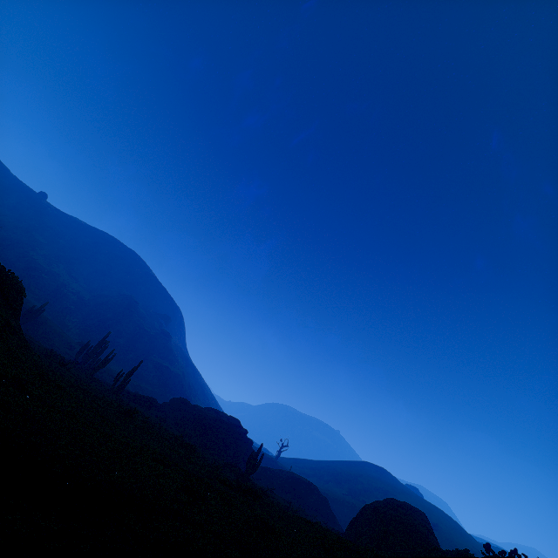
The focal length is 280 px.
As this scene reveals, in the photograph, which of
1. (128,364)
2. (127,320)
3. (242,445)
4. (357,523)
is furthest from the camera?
(127,320)

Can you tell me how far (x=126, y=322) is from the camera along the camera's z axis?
250 feet

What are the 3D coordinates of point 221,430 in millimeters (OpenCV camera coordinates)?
(-7338, 19146, 35312)

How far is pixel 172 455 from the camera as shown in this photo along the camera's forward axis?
11.7 metres

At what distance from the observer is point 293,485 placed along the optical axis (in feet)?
132

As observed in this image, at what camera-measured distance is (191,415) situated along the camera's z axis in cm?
3625

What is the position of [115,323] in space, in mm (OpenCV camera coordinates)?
(-42773, 11520, 73000)

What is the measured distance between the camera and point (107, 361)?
104ft

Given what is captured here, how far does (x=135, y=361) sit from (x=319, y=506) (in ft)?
166

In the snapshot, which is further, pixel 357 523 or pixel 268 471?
pixel 268 471

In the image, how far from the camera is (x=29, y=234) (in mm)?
77688

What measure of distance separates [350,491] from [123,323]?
233 ft

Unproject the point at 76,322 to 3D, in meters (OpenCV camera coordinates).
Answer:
(-47.09, 10.03, 64.81)

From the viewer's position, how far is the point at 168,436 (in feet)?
61.4

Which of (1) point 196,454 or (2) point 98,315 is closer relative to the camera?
(1) point 196,454

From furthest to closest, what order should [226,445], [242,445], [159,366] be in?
[159,366]
[242,445]
[226,445]

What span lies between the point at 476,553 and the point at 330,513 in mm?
46914

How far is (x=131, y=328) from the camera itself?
75562mm

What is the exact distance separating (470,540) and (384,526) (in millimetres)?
72963

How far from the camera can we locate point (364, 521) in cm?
1973

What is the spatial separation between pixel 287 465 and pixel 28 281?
79.3 metres

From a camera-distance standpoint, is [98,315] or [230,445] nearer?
[230,445]

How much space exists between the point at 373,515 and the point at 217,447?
20.9 metres
